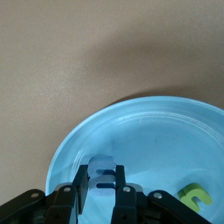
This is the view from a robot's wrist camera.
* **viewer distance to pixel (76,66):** 16.0 cm
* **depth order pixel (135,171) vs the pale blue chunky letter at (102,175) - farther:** pixel (135,171)
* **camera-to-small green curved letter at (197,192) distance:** 16.5 cm
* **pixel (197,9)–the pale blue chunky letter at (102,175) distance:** 15.1 cm
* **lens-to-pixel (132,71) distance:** 15.6 cm
